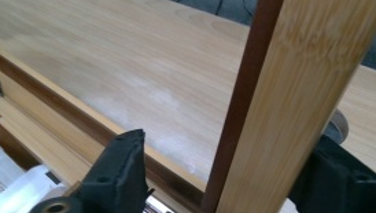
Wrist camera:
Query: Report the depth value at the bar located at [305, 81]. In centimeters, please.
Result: Roughly 6.5 cm from the viewpoint.
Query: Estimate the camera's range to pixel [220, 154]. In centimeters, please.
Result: Looks like 9.1 cm.
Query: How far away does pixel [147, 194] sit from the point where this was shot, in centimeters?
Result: Depth: 11.6 cm.
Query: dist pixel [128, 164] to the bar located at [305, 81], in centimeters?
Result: Around 4.8 cm, point to point.
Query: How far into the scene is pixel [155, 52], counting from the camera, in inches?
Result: Roughly 12.0 in.
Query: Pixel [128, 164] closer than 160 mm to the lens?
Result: yes
